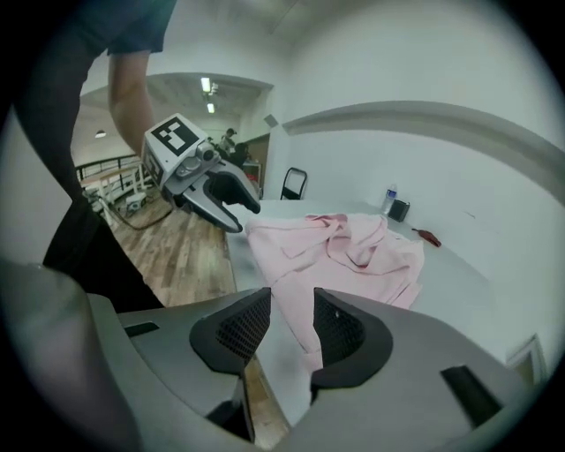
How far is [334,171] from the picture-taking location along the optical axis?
46.61 inches

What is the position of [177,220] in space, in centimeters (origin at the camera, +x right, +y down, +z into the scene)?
(-154.8, -7.8, 155.7)

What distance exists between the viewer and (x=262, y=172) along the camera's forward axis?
3105 millimetres

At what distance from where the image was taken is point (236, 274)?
8.62 inches

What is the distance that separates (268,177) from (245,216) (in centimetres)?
200.7

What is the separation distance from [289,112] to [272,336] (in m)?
2.177

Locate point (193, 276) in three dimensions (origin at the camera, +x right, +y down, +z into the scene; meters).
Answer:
(-0.776, 0.419, 0.922)

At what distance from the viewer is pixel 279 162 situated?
200.7 cm

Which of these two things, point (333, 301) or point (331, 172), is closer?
point (333, 301)

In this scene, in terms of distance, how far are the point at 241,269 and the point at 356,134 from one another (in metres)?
1.240

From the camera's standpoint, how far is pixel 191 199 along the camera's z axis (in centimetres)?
15.7

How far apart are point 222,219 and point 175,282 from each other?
3.710 feet

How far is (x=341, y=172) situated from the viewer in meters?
1.112

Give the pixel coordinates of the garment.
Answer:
[353, 251]

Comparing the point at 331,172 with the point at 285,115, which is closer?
the point at 331,172

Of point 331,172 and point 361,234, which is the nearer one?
point 361,234

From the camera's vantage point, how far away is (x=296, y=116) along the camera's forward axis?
1374 millimetres

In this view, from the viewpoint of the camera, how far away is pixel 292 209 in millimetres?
527
